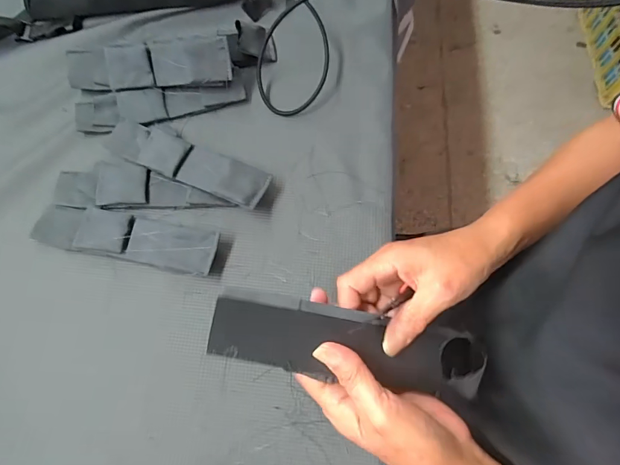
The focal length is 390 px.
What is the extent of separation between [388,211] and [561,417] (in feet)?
0.812

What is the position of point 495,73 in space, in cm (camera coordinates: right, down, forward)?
(74.8, -64.2, 155.6)

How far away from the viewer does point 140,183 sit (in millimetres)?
424

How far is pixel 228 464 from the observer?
13.40 inches

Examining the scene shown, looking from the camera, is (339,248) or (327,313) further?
(339,248)

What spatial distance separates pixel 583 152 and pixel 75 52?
0.553m

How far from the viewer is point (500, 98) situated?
5.024 feet

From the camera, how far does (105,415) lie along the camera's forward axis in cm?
43.9

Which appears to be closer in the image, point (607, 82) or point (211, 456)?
point (211, 456)

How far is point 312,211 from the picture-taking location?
1.394 feet

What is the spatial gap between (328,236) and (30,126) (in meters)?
0.385

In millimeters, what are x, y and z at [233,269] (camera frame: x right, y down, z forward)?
(-80, 39, 403)

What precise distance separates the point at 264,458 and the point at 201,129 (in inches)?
13.90

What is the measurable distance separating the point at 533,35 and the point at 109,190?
1880 mm

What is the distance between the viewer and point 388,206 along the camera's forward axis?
1.397 ft

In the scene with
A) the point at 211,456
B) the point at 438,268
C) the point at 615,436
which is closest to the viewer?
the point at 615,436

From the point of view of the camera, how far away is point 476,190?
54.20 inches

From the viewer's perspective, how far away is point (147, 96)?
474mm

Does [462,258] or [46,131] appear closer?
[462,258]

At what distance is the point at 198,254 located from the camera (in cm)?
39.2

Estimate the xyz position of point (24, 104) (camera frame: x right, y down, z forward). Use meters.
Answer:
(-0.357, -0.160, 0.486)

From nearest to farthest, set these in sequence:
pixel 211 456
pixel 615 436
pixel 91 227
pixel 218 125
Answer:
pixel 615 436, pixel 211 456, pixel 91 227, pixel 218 125

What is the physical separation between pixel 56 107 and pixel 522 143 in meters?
1.488
